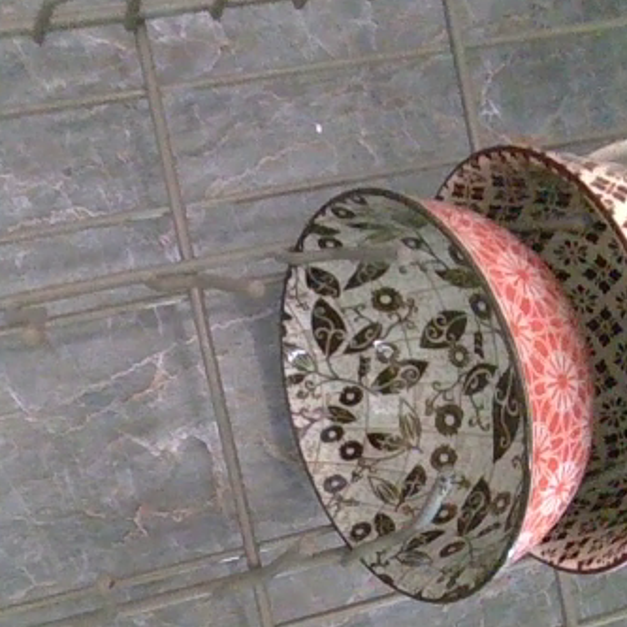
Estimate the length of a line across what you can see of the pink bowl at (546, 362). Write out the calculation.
Physical span ≈ 7.4 cm
Edges: (491, 221), (562, 514)
Apparent span = sqrt((562 - 491)^2 + (514 - 221)^2) = 301 px
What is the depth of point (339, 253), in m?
0.232
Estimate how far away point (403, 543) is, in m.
0.233
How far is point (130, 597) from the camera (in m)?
0.272
